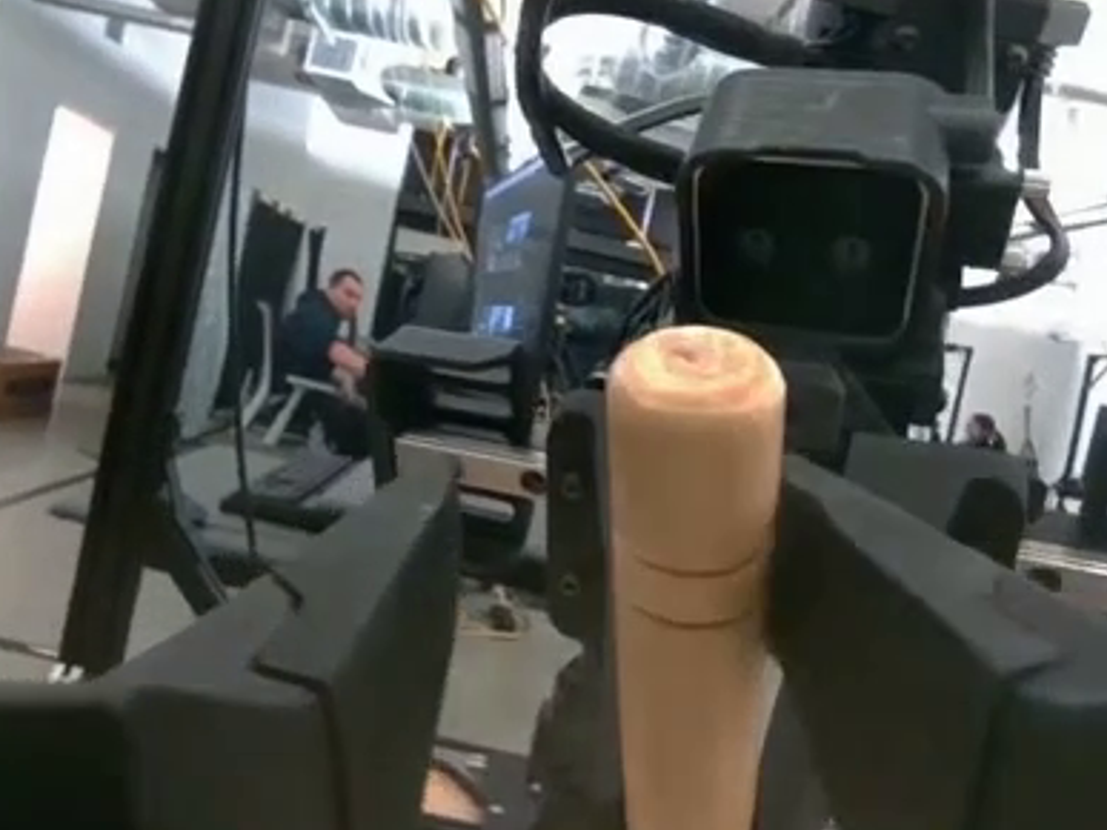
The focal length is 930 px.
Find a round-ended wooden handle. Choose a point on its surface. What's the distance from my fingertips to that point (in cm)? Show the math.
Where the fingertips would meet: at (617, 493), depth ≈ 10.9 cm
Round-ended wooden handle: at (696, 382), depth ≈ 8.4 cm
Ahead = object depth - fingertip depth = 8.4 - 10.9 = -2.5 cm
Right of the fingertips ≈ 0.5 cm
Down from the fingertips ≈ -1.4 cm
Distance = sqrt(ahead^2 + right^2 + down^2) = sqrt((-2.5)^2 + 0.5^2 + (-1.4)^2) = 2.9 cm
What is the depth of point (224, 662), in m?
0.06
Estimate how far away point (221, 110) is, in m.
0.64
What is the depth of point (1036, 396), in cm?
532.0
